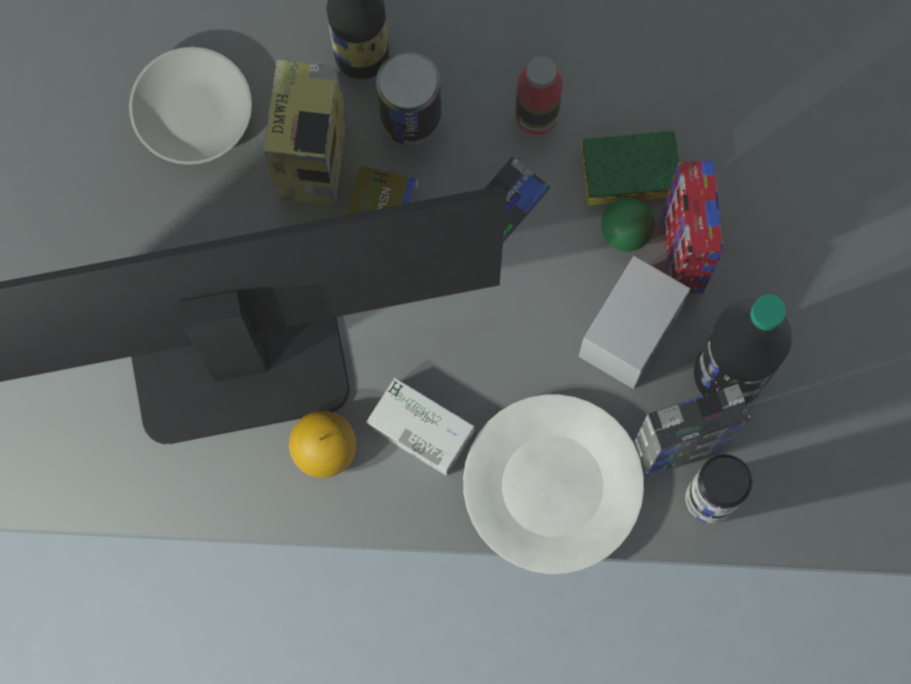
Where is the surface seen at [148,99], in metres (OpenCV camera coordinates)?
(-0.331, -0.261, 2.335)

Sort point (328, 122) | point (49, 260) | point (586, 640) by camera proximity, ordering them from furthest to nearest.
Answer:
point (586, 640) > point (49, 260) > point (328, 122)

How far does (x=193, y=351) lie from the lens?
2.281 metres

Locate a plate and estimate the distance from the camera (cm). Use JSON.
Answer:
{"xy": [553, 484], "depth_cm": 225.7}

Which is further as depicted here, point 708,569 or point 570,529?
point 708,569

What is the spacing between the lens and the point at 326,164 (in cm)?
217.7

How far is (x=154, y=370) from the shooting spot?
227.7cm

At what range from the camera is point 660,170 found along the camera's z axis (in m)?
2.295

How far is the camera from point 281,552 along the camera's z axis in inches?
122.76

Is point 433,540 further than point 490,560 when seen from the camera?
No

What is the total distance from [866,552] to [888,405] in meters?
0.157

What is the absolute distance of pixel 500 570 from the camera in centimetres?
311.2

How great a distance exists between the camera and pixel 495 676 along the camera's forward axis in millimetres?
3081

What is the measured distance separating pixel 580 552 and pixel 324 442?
28.8 cm

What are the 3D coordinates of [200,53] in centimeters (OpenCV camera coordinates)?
(-27.4, -31.0, 233.2)

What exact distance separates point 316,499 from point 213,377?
0.545 ft

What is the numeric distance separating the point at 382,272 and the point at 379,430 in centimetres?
24.1

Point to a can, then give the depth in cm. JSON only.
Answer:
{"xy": [409, 98], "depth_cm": 222.0}

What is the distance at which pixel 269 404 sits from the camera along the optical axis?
7.446 feet
